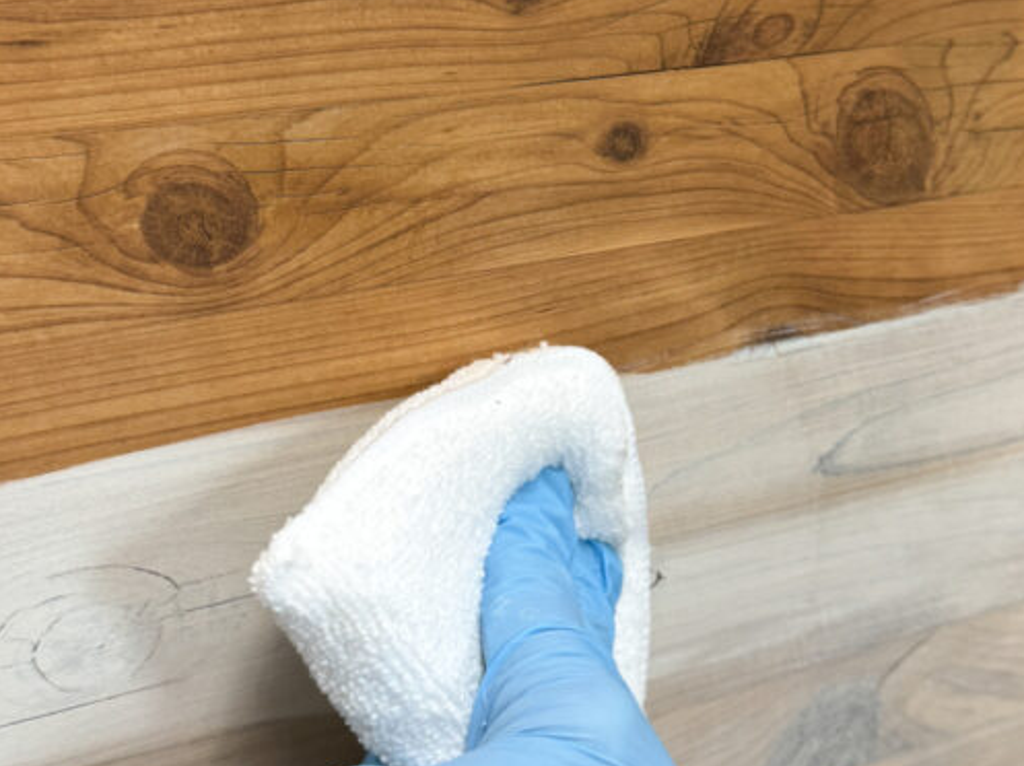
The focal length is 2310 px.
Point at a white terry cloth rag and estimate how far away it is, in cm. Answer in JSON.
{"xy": [439, 532], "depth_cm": 59.6}
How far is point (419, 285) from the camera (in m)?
0.612
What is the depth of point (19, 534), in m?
0.577
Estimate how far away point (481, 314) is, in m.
0.623
